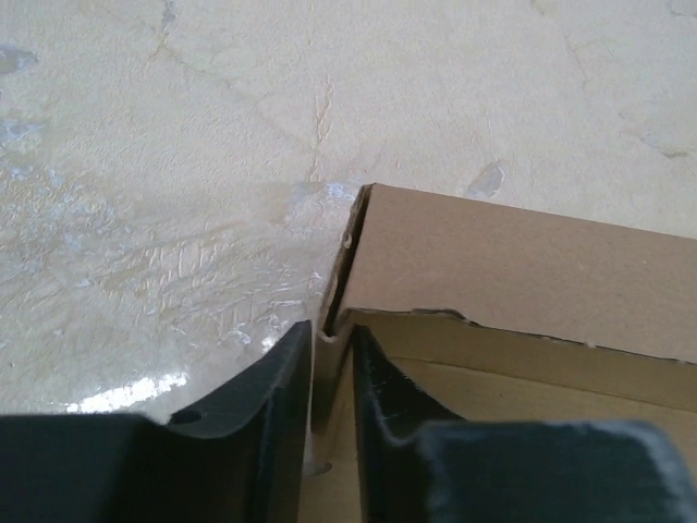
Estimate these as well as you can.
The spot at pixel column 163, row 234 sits 7 inches from the camera.
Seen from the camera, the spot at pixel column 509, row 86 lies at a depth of 10 inches.
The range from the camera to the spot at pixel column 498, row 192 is 9 inches.
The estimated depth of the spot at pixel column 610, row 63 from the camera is 11 inches.
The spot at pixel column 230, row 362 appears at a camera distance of 7 inches.
